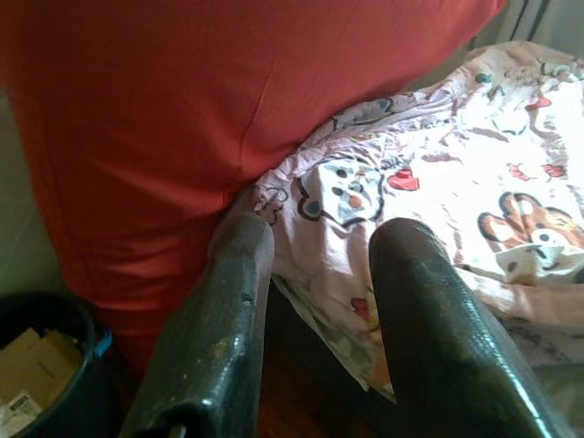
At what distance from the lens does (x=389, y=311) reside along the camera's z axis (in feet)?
0.281

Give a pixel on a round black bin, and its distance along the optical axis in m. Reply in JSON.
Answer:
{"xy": [46, 366], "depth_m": 0.685}

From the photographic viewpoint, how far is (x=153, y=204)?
0.554m

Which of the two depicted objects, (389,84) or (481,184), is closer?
(481,184)

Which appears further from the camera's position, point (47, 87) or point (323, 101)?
point (323, 101)

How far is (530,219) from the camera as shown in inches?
24.66

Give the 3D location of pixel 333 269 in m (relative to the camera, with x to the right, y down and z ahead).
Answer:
(0.059, 0.078, 0.556)

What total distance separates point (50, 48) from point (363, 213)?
463 mm

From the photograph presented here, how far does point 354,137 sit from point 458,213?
298mm

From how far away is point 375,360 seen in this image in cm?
54.9

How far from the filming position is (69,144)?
1.357ft

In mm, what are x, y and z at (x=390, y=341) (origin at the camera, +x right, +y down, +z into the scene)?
(22, 29, 85)

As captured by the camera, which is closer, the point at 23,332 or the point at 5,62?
the point at 5,62

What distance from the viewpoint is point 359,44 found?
536mm

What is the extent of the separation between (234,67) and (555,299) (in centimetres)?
46.2

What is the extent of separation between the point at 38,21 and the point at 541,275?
22.96 inches

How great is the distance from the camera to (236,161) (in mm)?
614

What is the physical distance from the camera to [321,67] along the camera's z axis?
53.0 cm
